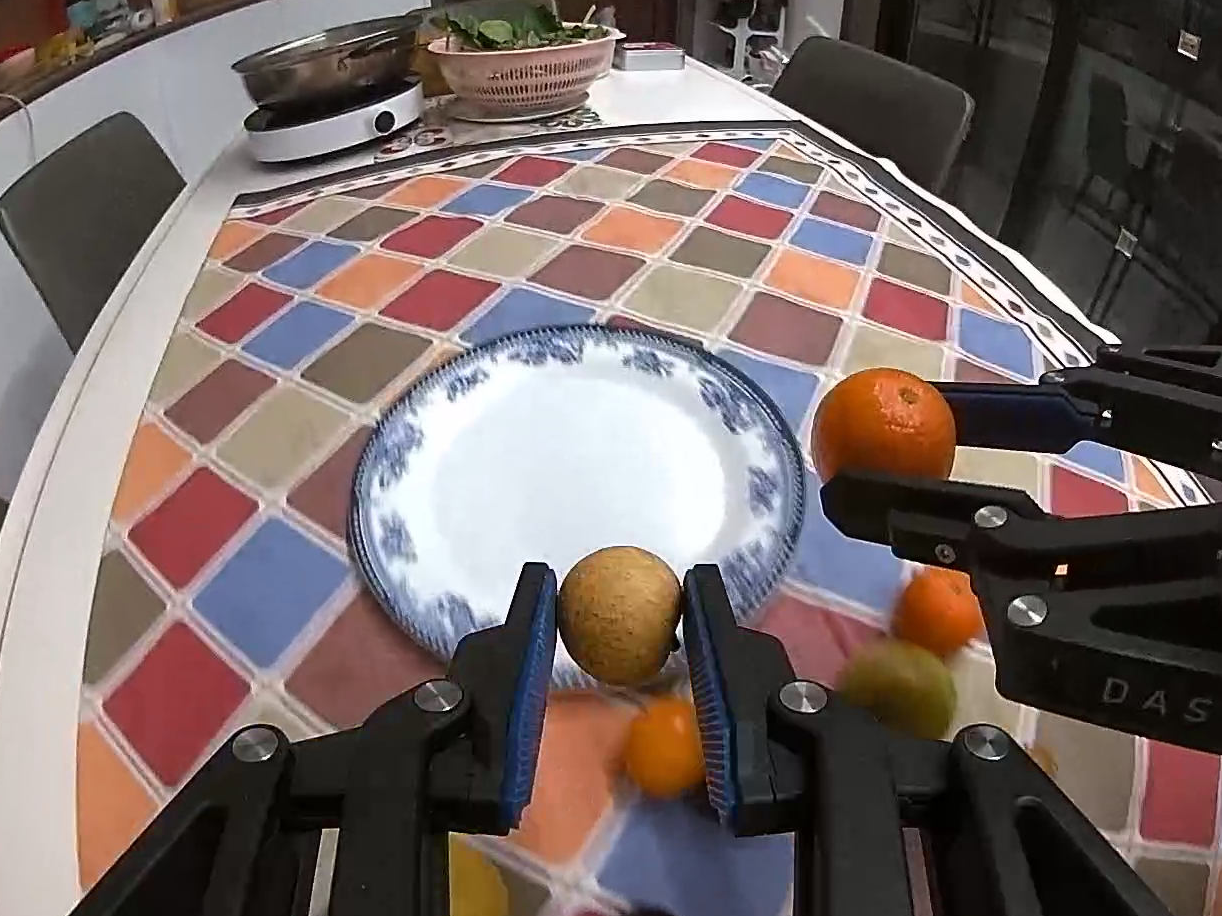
With respect to the picture, does the yellow fruit located at (623, 593) head down or up to reach the blue-rimmed white plate located at (562, 444)? Format: JSON
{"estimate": "up"}

With fingers that open to 2 in, is the yellow fruit located at (623, 593) too wide for the gripper to close around it? Format: JSON
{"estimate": false}

Which direction, right or left, gets the yellow fruit located at (623, 593) over to the orange located at (884, 421)? Format: JSON
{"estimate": "right"}

